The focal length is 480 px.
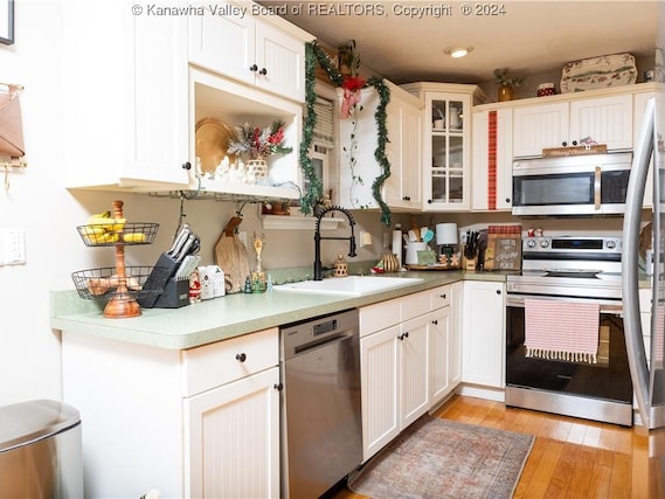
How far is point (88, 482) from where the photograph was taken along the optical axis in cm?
162

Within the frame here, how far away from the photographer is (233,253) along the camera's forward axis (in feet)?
7.47

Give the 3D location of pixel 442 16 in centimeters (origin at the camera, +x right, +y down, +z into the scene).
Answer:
(61, -129, 270)

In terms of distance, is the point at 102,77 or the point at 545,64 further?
the point at 545,64

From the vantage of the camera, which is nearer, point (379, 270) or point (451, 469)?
point (451, 469)

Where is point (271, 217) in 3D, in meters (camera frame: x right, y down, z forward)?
(-0.33, -0.17, 2.57)

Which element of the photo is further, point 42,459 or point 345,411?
point 345,411

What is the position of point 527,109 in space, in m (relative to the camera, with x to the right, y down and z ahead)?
(1.41, -1.02, 3.54)

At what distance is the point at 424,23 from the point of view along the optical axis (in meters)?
2.78

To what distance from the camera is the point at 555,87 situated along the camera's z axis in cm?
372

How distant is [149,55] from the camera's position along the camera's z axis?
5.15 feet

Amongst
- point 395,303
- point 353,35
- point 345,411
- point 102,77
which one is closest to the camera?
point 102,77

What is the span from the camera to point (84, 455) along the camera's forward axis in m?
1.62

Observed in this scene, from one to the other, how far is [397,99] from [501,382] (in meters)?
2.03

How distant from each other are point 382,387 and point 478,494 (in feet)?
2.02

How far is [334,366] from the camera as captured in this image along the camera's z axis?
1967 mm

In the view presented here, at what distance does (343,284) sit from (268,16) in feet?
4.85

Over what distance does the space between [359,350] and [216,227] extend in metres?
0.87

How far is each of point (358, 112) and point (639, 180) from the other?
210cm

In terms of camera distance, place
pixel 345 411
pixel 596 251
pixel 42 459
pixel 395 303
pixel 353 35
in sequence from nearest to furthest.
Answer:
pixel 42 459
pixel 345 411
pixel 395 303
pixel 353 35
pixel 596 251

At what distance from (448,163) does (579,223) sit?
1068 mm

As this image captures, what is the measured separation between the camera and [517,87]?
12.5 ft

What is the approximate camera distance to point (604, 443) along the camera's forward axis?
273 centimetres
